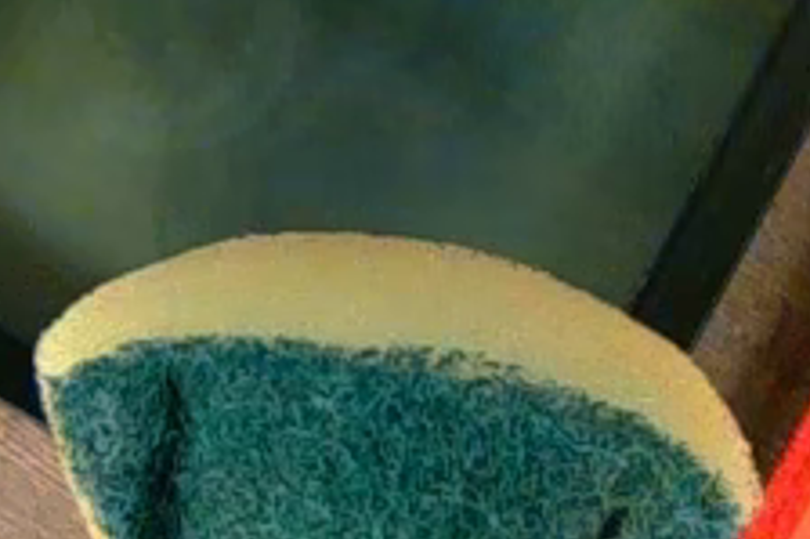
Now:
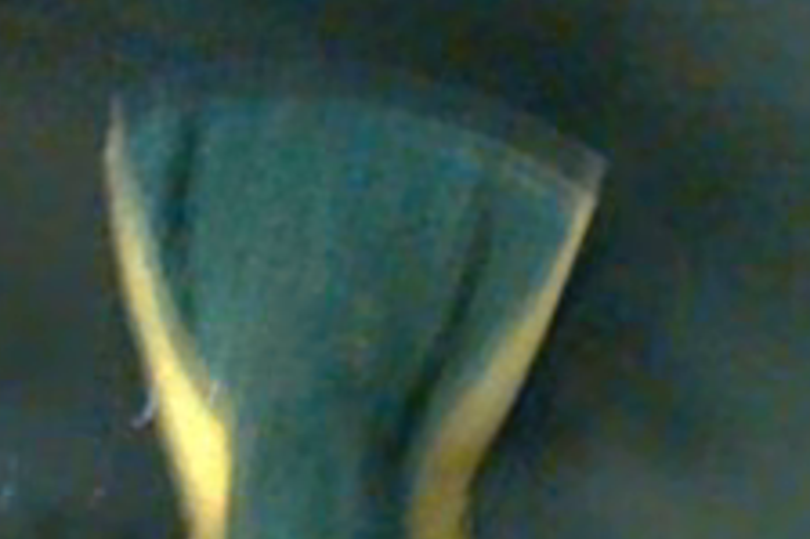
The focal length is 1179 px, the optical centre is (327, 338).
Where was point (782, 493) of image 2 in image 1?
out of view
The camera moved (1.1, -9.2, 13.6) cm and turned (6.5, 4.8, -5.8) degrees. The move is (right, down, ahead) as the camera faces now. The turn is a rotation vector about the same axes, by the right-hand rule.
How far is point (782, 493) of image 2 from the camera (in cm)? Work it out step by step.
Match in image 1: out of view, so can't triangulate
Estimated depth ≈ 14.7 cm
